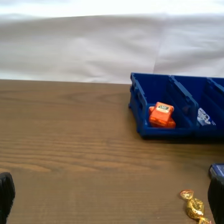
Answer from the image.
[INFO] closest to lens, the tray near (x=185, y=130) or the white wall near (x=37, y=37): The tray.
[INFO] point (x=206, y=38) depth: 58.1 cm.
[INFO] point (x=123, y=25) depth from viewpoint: 54.5 cm.
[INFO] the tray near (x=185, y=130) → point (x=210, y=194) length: 30.7 cm.
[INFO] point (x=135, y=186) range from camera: 30.4 cm.
